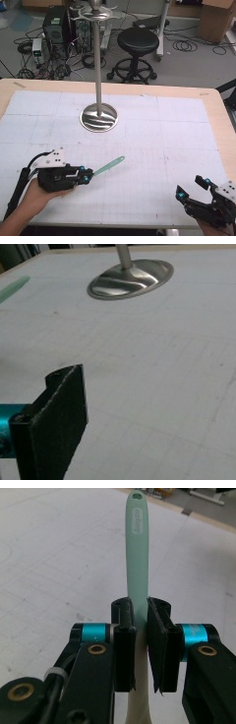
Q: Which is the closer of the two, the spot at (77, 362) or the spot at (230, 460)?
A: the spot at (230, 460)
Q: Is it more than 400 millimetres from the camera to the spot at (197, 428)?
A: no
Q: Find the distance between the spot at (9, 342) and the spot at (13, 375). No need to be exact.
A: 87 millimetres
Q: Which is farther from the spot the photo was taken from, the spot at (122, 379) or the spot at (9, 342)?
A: the spot at (9, 342)
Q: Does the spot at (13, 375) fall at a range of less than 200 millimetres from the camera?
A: no
